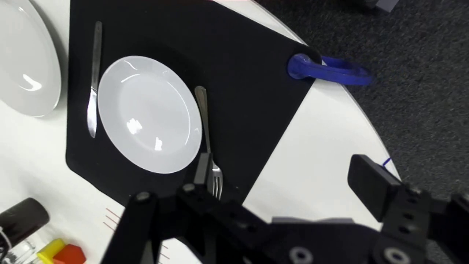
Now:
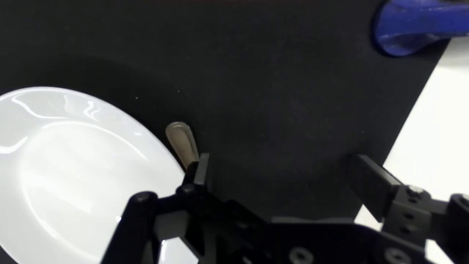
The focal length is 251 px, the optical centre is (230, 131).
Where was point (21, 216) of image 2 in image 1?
[115, 117]
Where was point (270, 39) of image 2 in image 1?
[246, 59]
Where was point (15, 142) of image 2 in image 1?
[124, 79]
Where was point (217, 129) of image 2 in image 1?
[217, 94]
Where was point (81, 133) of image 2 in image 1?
[155, 82]
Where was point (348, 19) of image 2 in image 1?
[278, 59]
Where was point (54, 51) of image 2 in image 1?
[153, 42]
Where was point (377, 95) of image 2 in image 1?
[287, 94]
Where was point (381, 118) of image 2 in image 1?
[288, 105]
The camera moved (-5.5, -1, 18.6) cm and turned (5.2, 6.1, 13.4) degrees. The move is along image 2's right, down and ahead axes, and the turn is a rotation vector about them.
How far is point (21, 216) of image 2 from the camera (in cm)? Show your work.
Match in image 1: (115, 117)
Lens distortion: small
Corrected for the turn = (115, 117) rotated by (-5.2, -6.1, -13.4) degrees = (83, 171)
Disparity in x = 83 - 21 = 62 px
Pixels from centre = 83 - 230 = -147 px
Depth = (focal length * move right - pixels from centre * move ahead) / disparity = (251 * (-5.5) - (-147) * 18.6) / 62 = (-1380.5 - (-2734.2)) / 62 = 1353.7 / 62 = 21.8 cm
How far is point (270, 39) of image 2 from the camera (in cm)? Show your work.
Match in image 1: (246, 59)
Lens distortion: small
Corrected for the turn = (246, 59) rotated by (-5.2, -6.1, -13.4) degrees = (205, 84)
Disparity in x = 205 - 270 = -65 px
Pixels from centre = 205 - 230 = -25 px
Depth = (focal length * move right - pixels from centre * move ahead) / disparity = (251 * (-5.5) - (-25) * 18.6) / (-65) = (-1380.5 - (-465)) / (-65) = -915.5 / (-65) = 14.1 cm
